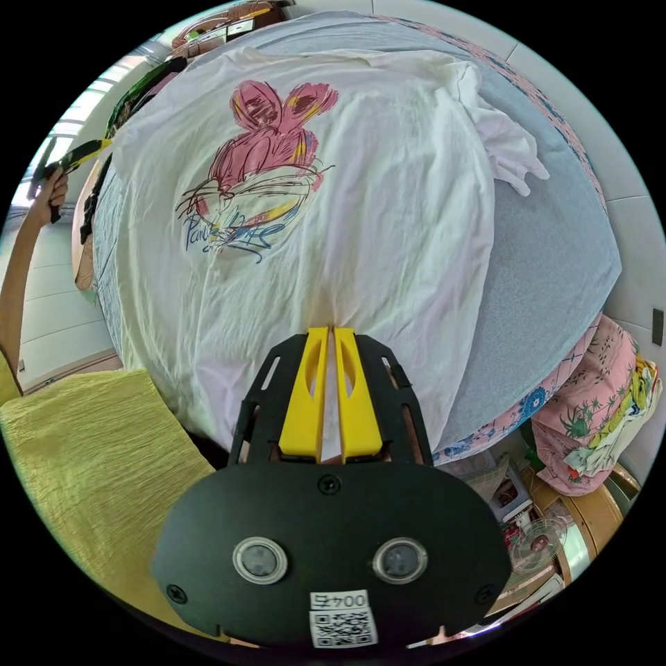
> How far does the camera sit from point (481,238)? In centimetres, please.
About 13.2 cm from the camera.
> how far away is point (429,421) from point (290,207)
In centimetres, please.
~25.0 cm
> Which of point (400,435) and point (429,421) is at the front, depth-wise?
Point (400,435).
> If I'm looking through this camera, how far away is point (242,351)? In centimetres, please.
I'd estimate 17.5 cm.
> Tell me the distance between the camera and point (279,211). In centimetres, please.
15.4 cm, roughly.
